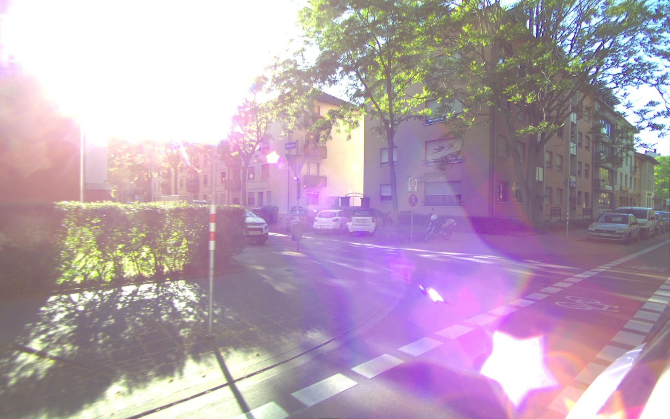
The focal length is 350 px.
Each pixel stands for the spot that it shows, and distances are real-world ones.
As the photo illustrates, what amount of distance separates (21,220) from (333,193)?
3154cm

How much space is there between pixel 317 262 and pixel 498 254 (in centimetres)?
599

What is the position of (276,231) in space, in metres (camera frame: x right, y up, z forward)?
(-3.44, -1.63, 22.28)

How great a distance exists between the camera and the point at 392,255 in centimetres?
1086

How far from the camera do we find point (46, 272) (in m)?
5.65

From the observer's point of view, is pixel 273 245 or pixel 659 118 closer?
pixel 273 245

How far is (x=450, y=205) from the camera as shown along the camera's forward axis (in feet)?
77.2

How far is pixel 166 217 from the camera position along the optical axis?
6488mm

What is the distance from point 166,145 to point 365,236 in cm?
3707

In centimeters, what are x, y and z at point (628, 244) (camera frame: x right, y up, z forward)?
(1303, -165, 1513)

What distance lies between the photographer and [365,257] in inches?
397

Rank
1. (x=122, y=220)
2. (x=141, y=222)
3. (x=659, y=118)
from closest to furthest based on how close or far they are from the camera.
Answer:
(x=122, y=220) → (x=141, y=222) → (x=659, y=118)

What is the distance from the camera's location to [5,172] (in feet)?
23.5

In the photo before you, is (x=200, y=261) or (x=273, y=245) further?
(x=273, y=245)

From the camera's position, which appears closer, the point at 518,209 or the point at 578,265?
the point at 578,265

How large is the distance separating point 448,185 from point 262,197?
2154 centimetres

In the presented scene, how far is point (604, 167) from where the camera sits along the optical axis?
40212 mm

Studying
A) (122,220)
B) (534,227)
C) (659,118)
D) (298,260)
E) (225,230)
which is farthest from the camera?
(659,118)

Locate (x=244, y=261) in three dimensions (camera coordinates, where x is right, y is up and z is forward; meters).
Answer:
(-2.13, -1.34, 8.60)

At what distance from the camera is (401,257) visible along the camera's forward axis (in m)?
10.2

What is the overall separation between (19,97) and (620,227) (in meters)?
22.0

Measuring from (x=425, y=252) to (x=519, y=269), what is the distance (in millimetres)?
3591

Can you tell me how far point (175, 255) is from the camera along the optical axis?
6.94 meters
